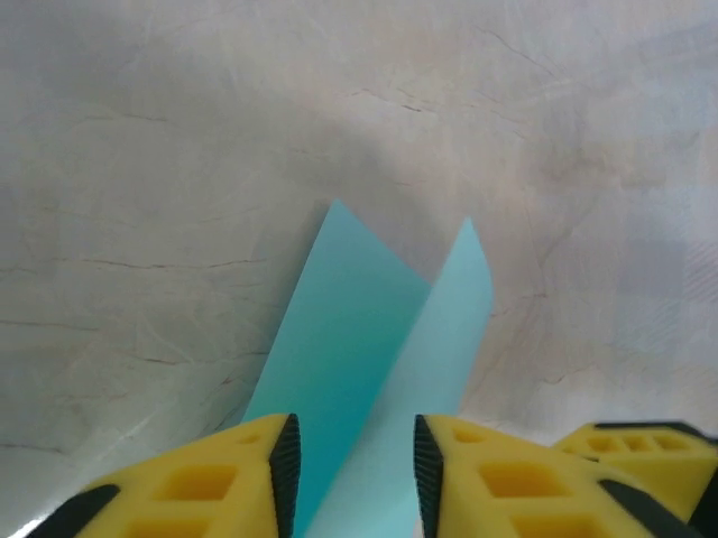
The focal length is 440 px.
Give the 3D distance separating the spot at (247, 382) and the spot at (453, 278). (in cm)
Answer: I'd say 9.4 centimetres.
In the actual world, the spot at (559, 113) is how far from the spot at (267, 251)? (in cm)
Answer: It's about 18.2 centimetres.
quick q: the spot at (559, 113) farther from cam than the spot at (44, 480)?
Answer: Yes
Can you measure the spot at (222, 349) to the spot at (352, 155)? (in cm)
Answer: It comes to 7.2 centimetres.
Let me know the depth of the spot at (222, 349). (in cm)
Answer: 11.7 centimetres from the camera.
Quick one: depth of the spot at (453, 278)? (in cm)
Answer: That's 17.8 centimetres.
